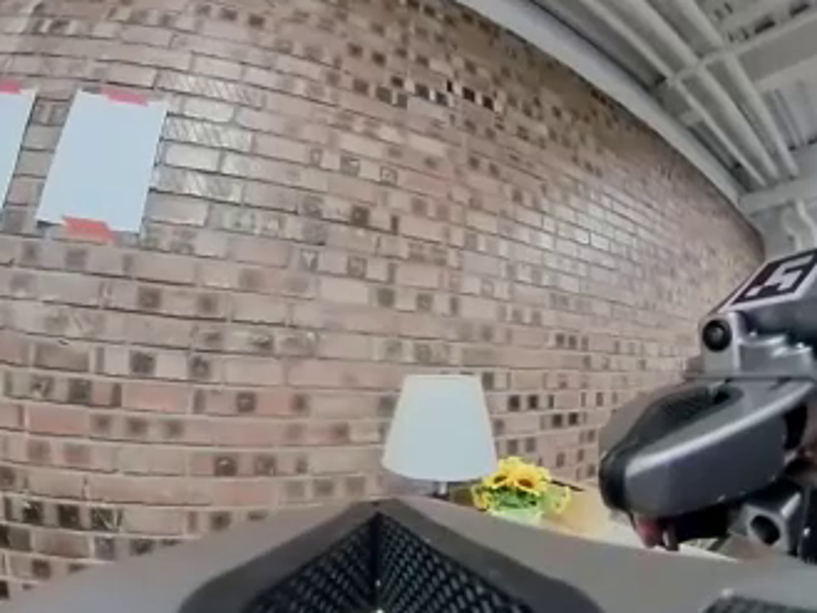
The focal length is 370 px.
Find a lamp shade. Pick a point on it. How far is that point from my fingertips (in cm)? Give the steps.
Where the fingertips would meet: at (388, 488), depth ≈ 11.0 cm
Lamp shade: at (443, 440), depth ≈ 59.2 cm
Forward = object depth - fingertip depth = 59.2 - 11.0 = 48.2 cm
Right of the fingertips ≈ 12.4 cm
Down from the fingertips ≈ 15.1 cm
Total distance = √(forward² + right² + down²) = √(48.2² + 12.4² + 15.1²) = 52.0 cm
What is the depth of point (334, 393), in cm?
76.6
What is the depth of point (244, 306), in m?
0.713
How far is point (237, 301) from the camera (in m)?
0.709
